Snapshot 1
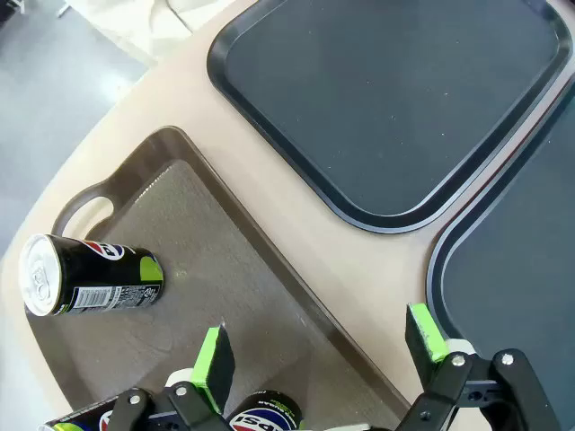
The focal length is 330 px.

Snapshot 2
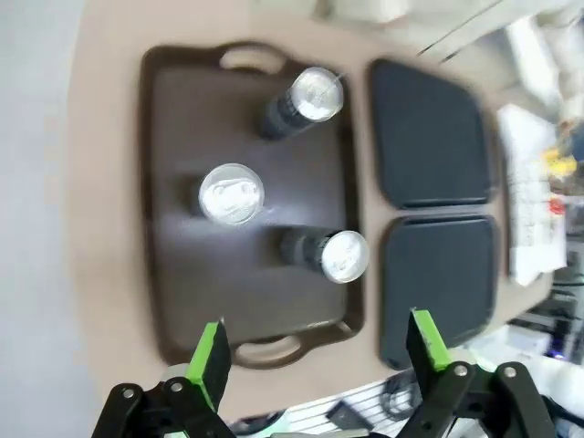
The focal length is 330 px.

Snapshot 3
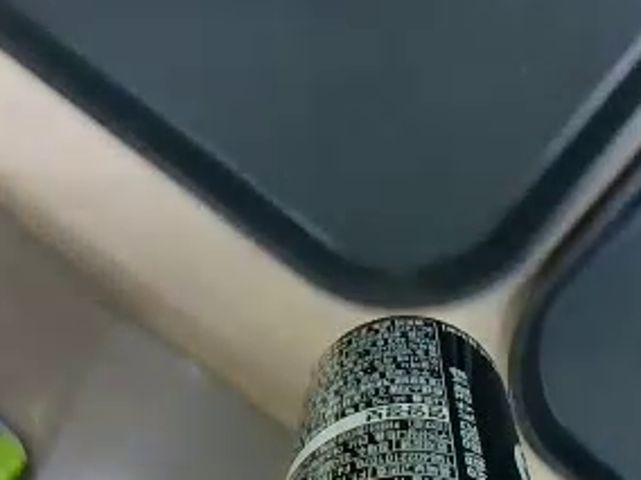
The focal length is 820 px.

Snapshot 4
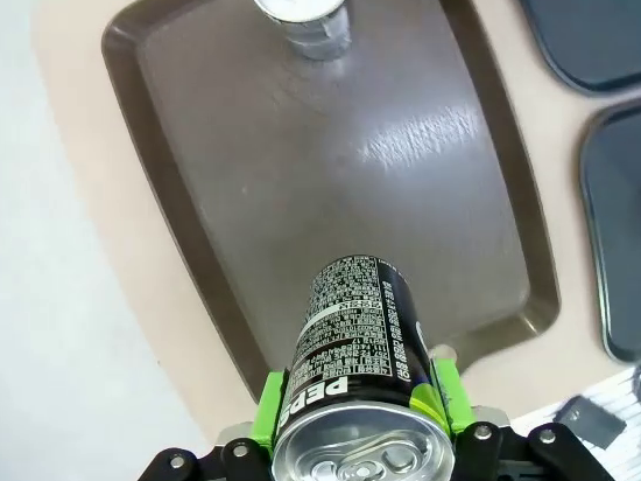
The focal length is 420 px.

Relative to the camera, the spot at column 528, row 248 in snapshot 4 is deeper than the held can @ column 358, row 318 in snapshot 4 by 0.19m.
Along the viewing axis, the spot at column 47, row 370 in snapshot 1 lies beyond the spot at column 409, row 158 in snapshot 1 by 0.05m.
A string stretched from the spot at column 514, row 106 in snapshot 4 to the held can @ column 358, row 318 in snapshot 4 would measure 0.23m.
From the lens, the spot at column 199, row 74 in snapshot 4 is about 0.32m away.
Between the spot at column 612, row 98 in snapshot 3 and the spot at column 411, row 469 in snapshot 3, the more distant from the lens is the spot at column 612, row 98 in snapshot 3.
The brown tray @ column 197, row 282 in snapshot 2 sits 0.38m from the camera.
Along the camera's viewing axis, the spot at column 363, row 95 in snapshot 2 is 0.48m out.
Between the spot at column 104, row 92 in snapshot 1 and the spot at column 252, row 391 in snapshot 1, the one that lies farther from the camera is the spot at column 104, row 92 in snapshot 1.
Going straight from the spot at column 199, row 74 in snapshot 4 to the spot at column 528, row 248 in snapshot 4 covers 0.31m.
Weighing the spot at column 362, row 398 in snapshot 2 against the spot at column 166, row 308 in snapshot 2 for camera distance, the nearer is the spot at column 166, row 308 in snapshot 2.
